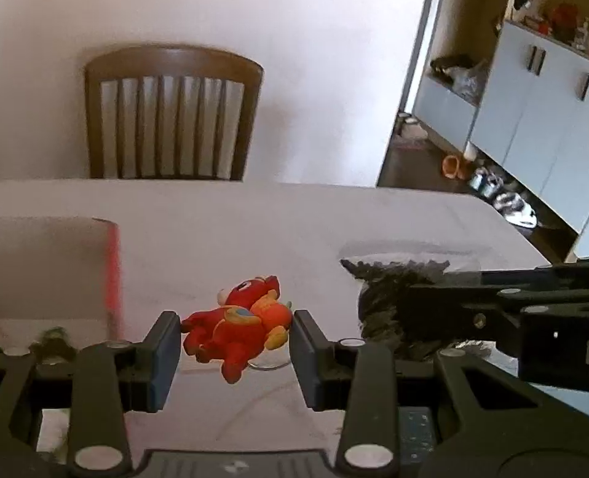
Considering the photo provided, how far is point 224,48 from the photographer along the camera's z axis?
113.7cm

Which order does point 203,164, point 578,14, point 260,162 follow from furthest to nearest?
point 578,14
point 260,162
point 203,164

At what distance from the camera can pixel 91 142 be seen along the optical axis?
1045 millimetres

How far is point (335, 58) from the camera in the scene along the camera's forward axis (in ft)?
4.15

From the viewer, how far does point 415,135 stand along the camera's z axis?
9.683ft

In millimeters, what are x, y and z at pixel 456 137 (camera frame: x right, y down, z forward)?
(1051, -628, 2784)

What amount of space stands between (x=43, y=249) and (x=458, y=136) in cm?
281.3

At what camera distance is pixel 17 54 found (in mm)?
937

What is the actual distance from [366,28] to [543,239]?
1.63 meters

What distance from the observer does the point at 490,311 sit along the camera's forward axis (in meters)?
0.14

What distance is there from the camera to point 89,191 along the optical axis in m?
0.54

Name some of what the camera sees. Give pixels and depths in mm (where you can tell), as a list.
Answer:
- bag [387, 287]
- red-and-white cardboard box [114, 270]: 291 mm
- wooden chair [172, 110]: 1129 mm
- white table [301, 226]: 570 mm

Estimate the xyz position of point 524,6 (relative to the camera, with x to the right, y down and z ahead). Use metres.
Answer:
(1.388, -1.305, 2.193)

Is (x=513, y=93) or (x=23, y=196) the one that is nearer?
(x=23, y=196)

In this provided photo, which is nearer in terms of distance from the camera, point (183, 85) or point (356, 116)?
point (183, 85)

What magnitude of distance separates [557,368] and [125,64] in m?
1.09

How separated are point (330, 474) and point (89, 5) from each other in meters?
1.18

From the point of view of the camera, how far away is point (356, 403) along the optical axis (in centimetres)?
8.0
